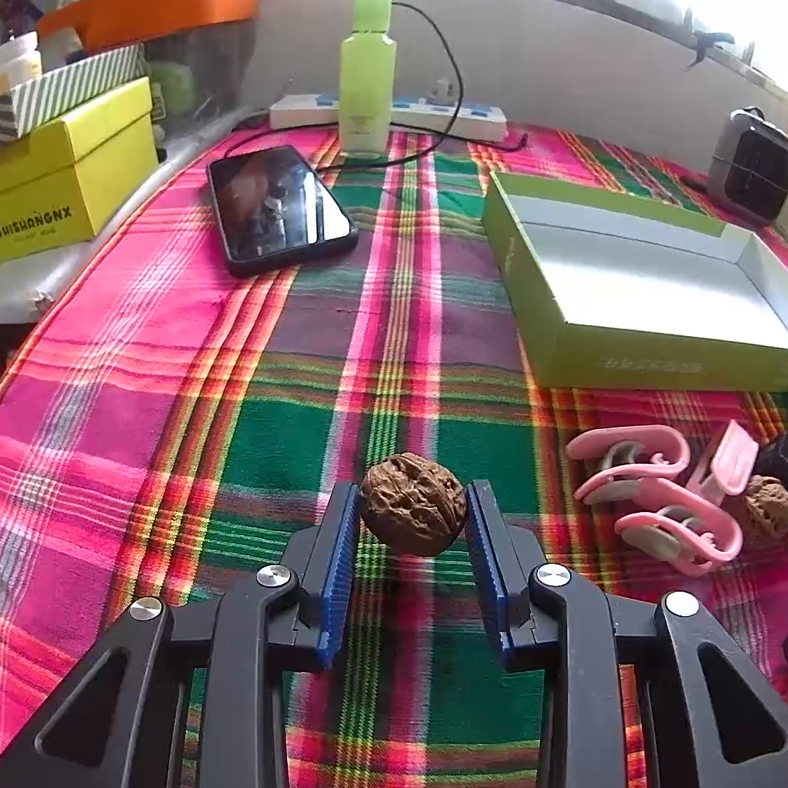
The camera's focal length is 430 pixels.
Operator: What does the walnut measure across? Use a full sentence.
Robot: The breadth of the walnut is about 2.8 centimetres.
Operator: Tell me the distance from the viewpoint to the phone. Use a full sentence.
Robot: The phone has a depth from the camera of 23.7 centimetres.
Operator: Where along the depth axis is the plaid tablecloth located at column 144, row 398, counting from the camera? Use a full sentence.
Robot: The camera depth at the plaid tablecloth is 15.5 centimetres.
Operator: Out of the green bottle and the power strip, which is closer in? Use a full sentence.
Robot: Comparing the green bottle with the power strip, the nearer to the camera is the green bottle.
